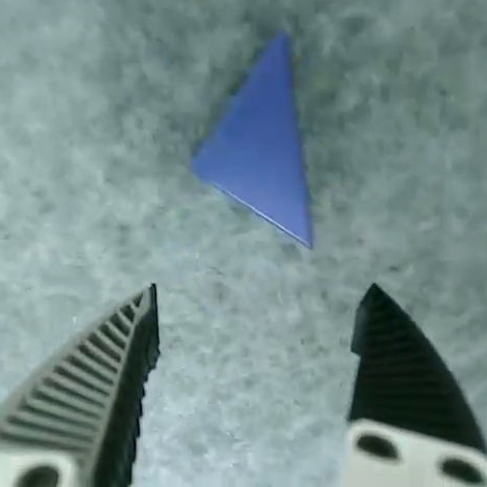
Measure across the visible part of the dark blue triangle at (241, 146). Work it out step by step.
Actual span ≈ 3.5 cm
Edges: (196, 153), (300, 139)
Apparent span = sqrt((300 - 196)^2 + (153 - 139)^2) = 105 px
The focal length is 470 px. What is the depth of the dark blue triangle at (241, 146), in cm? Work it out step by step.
Distance from the camera = focal length * actual span / apparent span = 470 * 3.5 / 105 = 15.7 cm
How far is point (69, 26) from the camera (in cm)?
15.2
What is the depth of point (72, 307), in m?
0.183
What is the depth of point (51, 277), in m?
0.178
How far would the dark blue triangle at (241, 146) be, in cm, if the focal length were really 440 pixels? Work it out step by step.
Distance from the camera = focal length * actual span / apparent span = 440 * 3.5 / 105 = 14.7 cm
